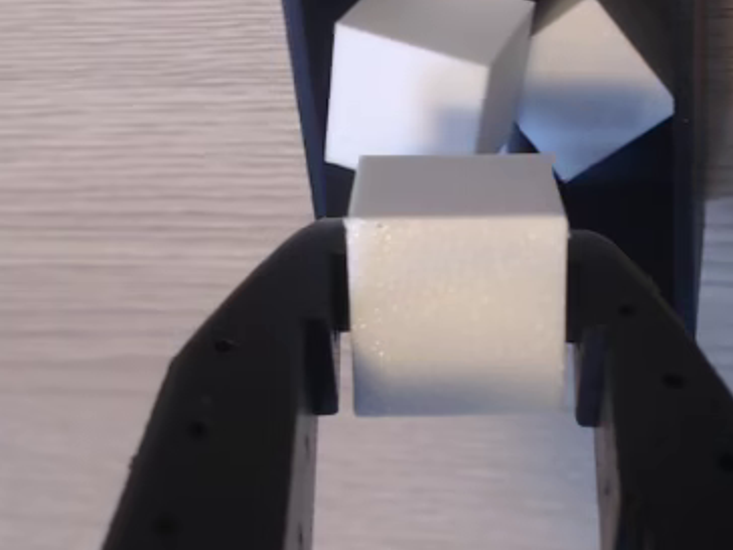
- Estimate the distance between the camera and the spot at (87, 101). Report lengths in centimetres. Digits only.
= 18.5
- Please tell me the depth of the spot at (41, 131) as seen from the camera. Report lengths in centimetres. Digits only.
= 19.1
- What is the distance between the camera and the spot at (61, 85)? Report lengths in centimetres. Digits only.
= 18.5
